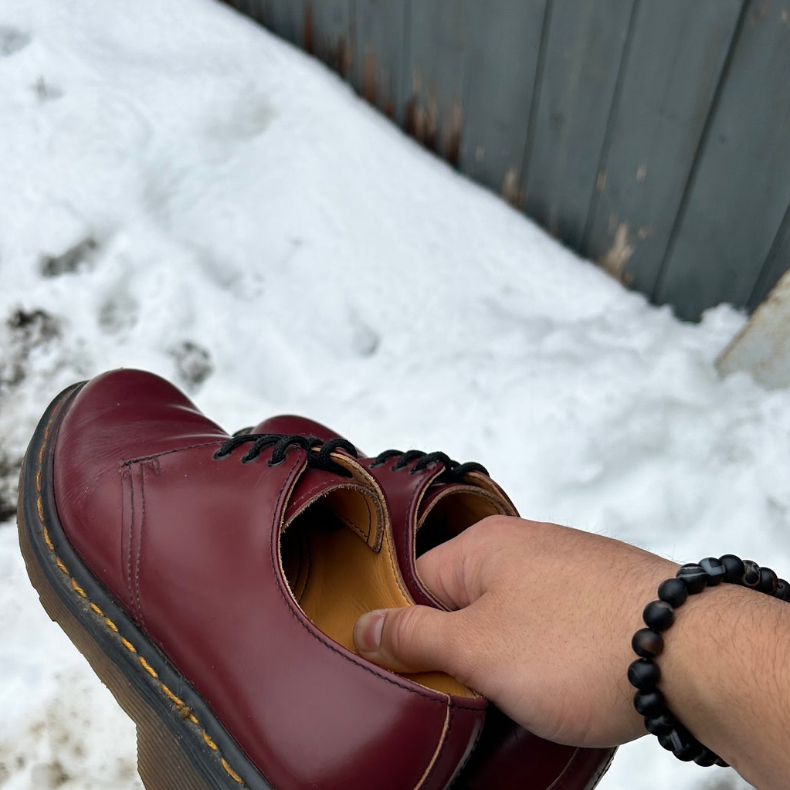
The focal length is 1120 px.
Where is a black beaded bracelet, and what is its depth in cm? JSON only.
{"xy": [656, 644], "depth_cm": 37.7}
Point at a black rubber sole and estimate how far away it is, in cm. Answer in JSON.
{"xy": [196, 746], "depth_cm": 48.5}
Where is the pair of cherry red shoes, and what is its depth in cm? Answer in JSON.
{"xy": [283, 661], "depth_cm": 44.9}
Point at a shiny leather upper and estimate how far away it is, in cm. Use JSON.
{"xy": [245, 607], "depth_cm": 46.7}
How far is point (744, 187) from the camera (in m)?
0.689
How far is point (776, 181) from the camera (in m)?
0.671
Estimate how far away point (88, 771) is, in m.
0.592
